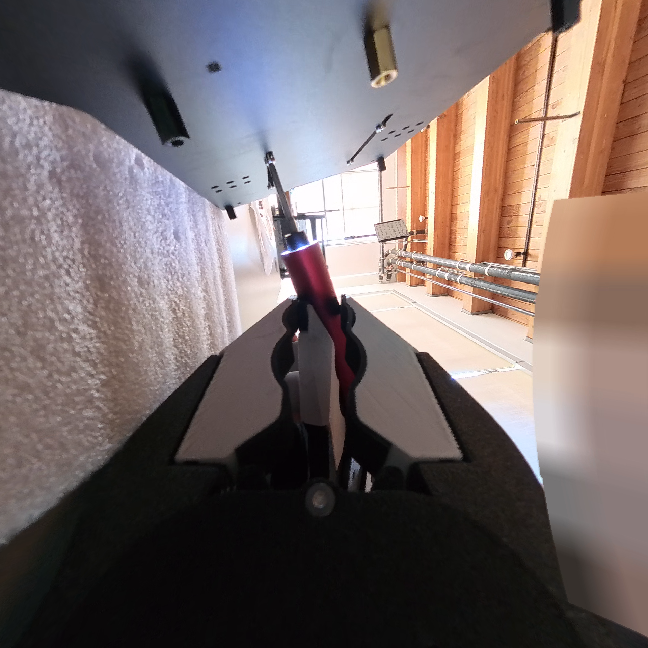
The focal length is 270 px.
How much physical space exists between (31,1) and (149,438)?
77mm

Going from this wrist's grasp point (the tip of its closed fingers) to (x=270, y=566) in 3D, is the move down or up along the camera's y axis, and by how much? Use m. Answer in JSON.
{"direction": "down", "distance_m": 0.053}

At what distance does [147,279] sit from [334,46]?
80 mm

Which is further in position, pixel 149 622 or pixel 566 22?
pixel 566 22

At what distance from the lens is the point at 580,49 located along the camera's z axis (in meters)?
2.145

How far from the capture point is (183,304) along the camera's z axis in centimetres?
11.1

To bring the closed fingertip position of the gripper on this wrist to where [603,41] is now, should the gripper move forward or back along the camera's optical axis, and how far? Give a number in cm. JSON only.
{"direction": "forward", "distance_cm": 188.5}

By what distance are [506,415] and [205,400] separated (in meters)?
2.509

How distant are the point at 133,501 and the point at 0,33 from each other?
0.079 meters

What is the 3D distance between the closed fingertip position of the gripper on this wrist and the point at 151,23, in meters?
0.117

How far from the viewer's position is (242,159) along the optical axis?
0.384 ft

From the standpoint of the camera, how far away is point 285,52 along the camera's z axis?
0.060 meters

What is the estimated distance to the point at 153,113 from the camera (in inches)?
2.44

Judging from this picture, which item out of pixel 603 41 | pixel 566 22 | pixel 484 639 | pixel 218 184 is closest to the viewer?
pixel 484 639

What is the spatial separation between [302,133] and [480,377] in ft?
9.513

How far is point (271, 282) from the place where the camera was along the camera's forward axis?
476mm

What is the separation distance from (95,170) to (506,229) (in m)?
4.415

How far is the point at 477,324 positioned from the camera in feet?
11.804

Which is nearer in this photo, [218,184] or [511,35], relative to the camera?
[511,35]

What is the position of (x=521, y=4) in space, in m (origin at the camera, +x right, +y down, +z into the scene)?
(0.048, -0.078, 0.066)

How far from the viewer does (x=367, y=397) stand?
78 millimetres

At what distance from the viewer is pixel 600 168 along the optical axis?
2315 millimetres

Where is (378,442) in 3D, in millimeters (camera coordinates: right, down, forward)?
(14, 30, 68)

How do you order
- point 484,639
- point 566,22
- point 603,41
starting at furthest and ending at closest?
point 603,41 → point 566,22 → point 484,639

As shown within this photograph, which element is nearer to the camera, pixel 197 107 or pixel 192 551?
pixel 192 551

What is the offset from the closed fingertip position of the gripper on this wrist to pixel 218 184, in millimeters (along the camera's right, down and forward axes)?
(-54, -57, -12)

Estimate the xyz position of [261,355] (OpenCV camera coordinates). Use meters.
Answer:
(-0.021, 0.011, 0.093)
